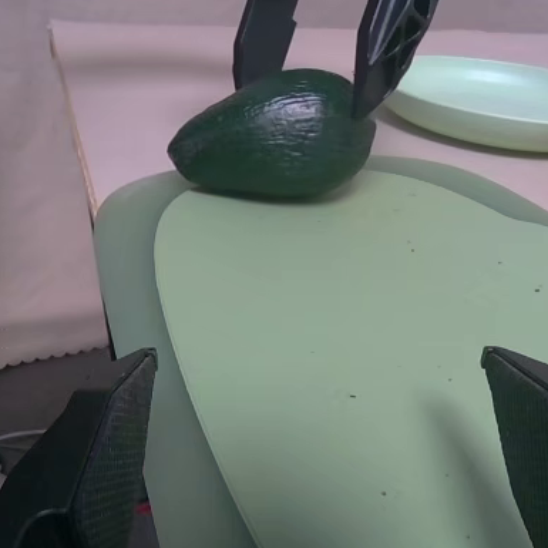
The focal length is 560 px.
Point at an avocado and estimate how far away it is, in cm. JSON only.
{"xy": [283, 138], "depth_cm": 24.6}
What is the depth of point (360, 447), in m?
0.15
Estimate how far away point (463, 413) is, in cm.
16.3
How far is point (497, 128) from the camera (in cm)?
35.7
